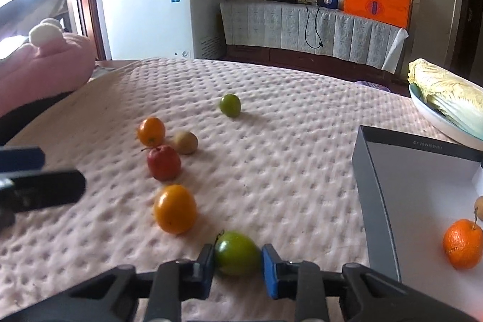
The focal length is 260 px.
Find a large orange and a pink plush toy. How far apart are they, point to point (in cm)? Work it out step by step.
Large orange: at (174, 205), depth ~ 17.7 cm
Pink plush toy: at (56, 63), depth ~ 32.5 cm
Gap across the image ~ 33.7 cm
Depth gap = 32.5 - 17.7 = 14.8 cm
Total distance = sqrt(gap across the image**2 + depth gap**2) = sqrt(33.7**2 + 14.8**2) = 36.8 cm
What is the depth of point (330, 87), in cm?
38.5
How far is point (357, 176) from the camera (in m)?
0.221
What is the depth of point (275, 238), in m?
0.185
